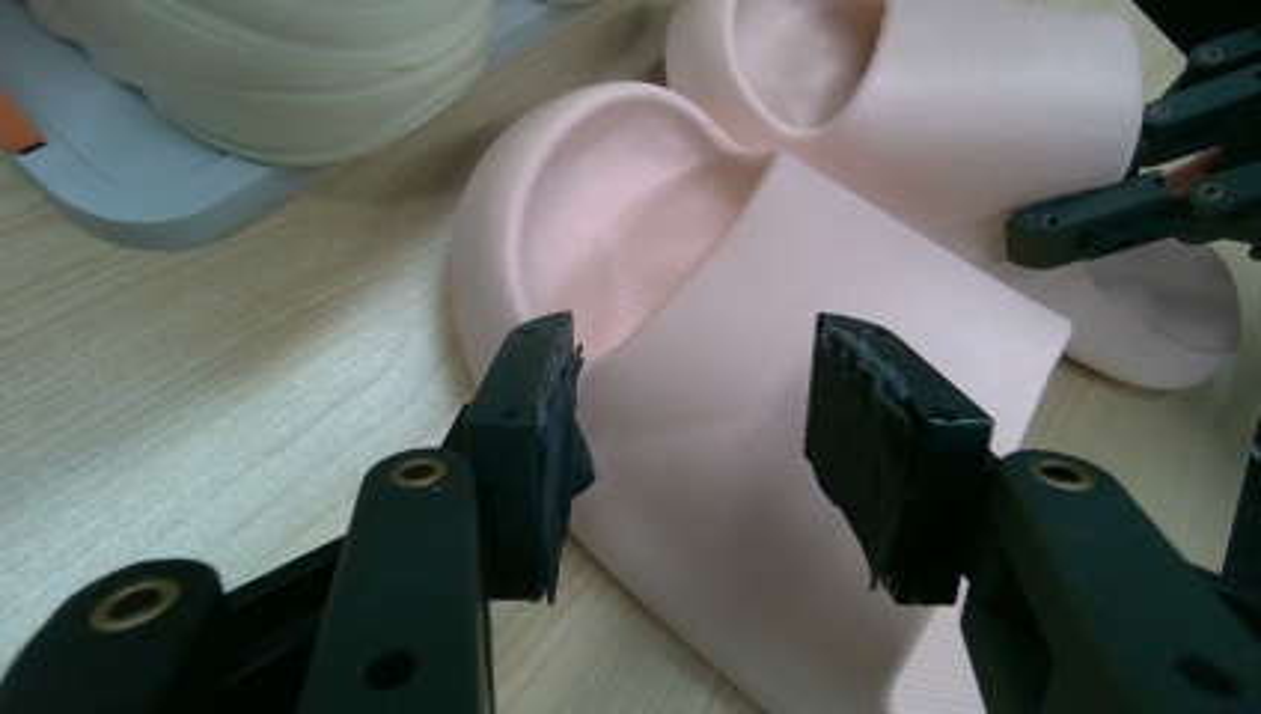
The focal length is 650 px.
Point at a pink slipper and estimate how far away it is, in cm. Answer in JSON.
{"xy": [658, 230], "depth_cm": 18.1}
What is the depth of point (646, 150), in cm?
17.6
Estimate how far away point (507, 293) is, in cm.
14.3
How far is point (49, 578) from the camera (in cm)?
12.3
